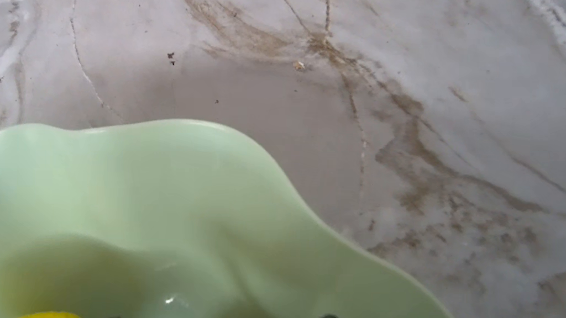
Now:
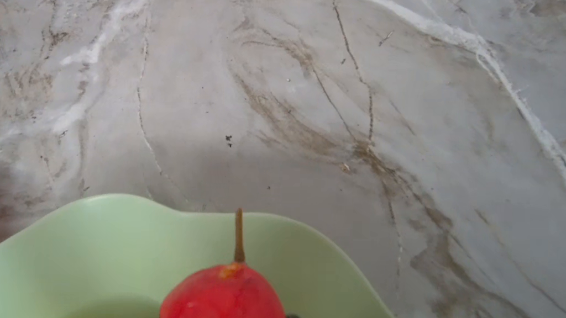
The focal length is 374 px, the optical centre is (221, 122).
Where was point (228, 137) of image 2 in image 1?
[170, 55]
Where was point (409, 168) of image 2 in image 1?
[373, 54]
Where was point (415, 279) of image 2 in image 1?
[382, 173]
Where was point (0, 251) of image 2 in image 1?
out of view
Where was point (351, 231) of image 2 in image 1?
[309, 133]
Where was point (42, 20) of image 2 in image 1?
out of view
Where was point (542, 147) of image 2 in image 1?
[529, 3]
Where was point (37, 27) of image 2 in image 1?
out of view
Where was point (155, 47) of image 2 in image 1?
out of view
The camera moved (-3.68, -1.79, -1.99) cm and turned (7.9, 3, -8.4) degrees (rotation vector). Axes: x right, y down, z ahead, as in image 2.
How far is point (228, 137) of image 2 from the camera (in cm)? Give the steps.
In image 1: (170, 55)
Lens distortion: small
Corrected for the turn = (170, 55) rotated by (-7.9, -3, 8.4) degrees = (157, 99)
Parallax in x = 157 - 228 = -71 px
Pixels from centre = 157 - 221 = -64 px
Depth = (focal length × move right - pixels from centre × move ahead) / parallax = (374 × (-3.68) - (-64) × (-1.99)) / (-71) = (-1376.32 - 127.36) / (-71) = -1503.68 / (-71) = 21.2 cm
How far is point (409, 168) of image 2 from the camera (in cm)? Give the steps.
In image 1: (373, 54)
Lens distortion: small
Corrected for the turn = (373, 54) rotated by (-7.9, -3, 8.4) degrees = (353, 128)
Parallax in x = 353 - 409 = -56 px
Pixels from centre = 353 - 221 = 132 px
Depth = (focal length × move right - pixels from centre × move ahead) / parallax = (374 × (-3.68) - 132 × (-1.99)) / (-56) = (-1376.32 - (-262.68)) / (-56) = -1113.64 / (-56) = 19.9 cm
